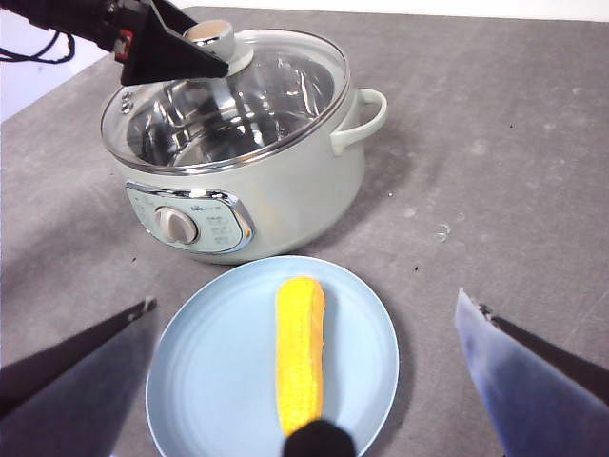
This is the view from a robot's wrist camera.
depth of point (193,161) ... 0.480 metres
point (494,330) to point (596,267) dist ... 0.317 metres
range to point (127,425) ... 0.343 metres
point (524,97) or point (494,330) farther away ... point (524,97)
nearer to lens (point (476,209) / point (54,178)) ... point (476,209)
